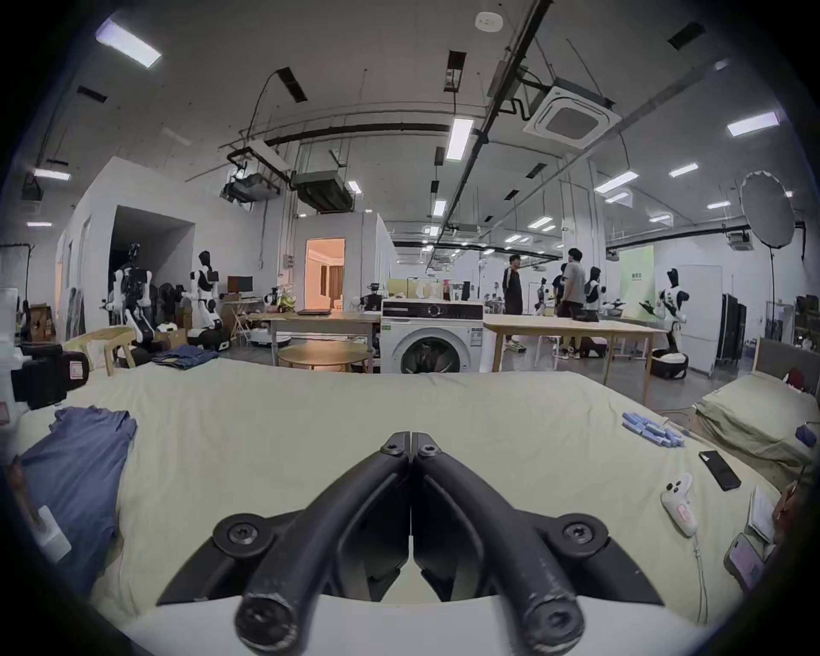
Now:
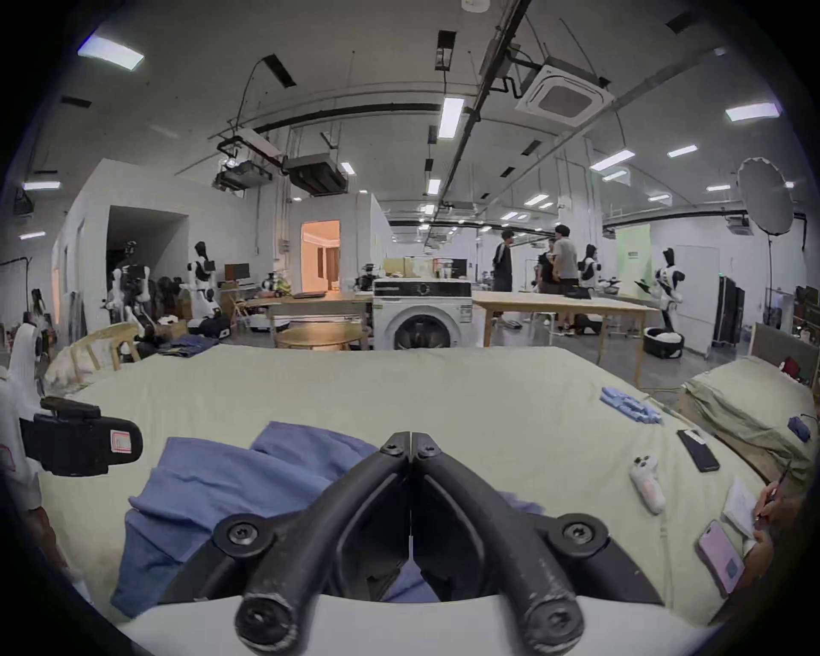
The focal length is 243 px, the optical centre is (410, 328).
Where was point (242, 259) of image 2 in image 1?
[246, 272]
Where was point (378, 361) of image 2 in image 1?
[388, 385]
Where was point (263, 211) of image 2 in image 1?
[269, 225]
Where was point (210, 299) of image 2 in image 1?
[212, 310]
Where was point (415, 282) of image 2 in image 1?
[425, 303]
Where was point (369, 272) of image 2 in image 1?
[374, 291]
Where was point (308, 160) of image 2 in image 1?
[316, 176]
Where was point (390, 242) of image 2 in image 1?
[394, 263]
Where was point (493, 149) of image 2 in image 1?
[498, 172]
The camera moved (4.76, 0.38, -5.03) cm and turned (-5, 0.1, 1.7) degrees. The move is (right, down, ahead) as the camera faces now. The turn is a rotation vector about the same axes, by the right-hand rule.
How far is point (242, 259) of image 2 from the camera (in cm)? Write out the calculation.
Same point in image 1: (246, 272)
Lens distortion: too large to triangulate
Depth ≈ 487.3 cm
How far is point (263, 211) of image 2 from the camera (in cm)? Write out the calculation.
Same point in image 1: (269, 225)
Lens distortion: too large to triangulate
Depth ≈ 503.3 cm
